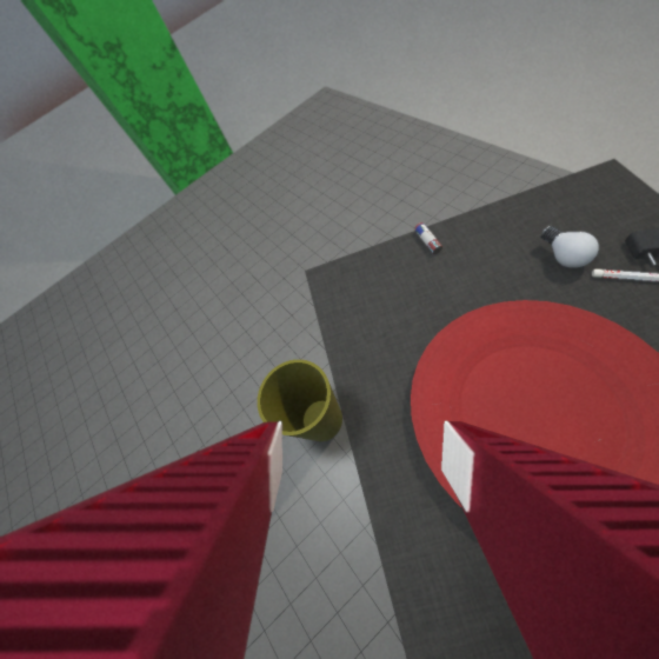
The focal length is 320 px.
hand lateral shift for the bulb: right: 255 mm
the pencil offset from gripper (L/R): right: 312 mm
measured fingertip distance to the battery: 386 mm
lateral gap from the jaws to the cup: left: 39 mm
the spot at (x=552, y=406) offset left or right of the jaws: right: 206 mm
